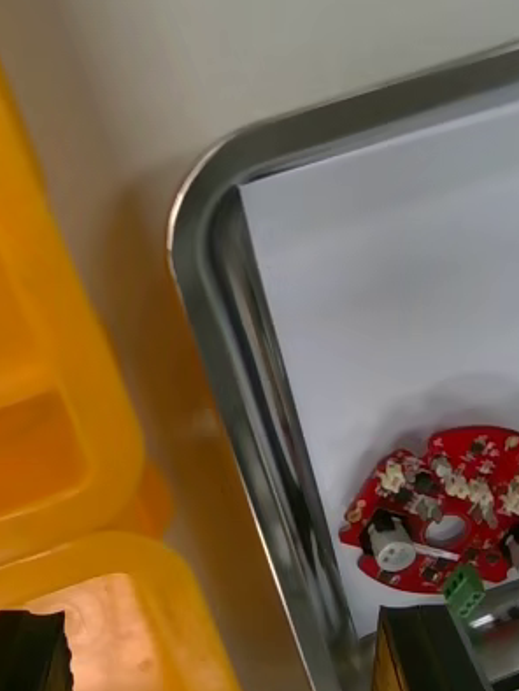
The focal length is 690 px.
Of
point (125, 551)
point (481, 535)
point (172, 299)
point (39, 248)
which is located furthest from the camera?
point (481, 535)

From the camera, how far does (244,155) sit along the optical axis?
20.5cm

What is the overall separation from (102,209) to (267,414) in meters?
0.095

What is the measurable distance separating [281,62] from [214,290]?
0.080 meters

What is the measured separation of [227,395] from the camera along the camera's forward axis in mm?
231

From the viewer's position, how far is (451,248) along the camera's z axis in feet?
0.850

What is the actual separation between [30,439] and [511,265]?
18.7cm

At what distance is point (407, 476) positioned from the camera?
0.276 metres

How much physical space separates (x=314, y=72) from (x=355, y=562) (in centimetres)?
19.9

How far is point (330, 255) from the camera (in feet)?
0.822

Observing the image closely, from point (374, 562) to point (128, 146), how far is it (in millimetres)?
199

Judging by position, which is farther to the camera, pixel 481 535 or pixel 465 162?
pixel 481 535

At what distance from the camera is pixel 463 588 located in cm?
30.2

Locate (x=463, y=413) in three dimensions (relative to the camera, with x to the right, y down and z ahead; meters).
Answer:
(0.083, 0.027, 0.286)

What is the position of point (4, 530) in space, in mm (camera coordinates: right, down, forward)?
(-71, 51, 192)

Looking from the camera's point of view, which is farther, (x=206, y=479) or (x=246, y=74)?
(x=206, y=479)

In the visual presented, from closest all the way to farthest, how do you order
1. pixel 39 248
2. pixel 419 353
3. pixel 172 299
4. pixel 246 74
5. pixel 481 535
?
pixel 39 248 < pixel 246 74 < pixel 172 299 < pixel 419 353 < pixel 481 535

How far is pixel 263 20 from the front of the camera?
0.722ft

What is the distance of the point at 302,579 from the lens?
0.864 ft

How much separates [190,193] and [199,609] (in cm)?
12.6

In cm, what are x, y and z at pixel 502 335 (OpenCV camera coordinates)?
(9.6, -0.4, 27.7)

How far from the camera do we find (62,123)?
0.219 metres

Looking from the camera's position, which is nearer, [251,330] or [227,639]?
[251,330]
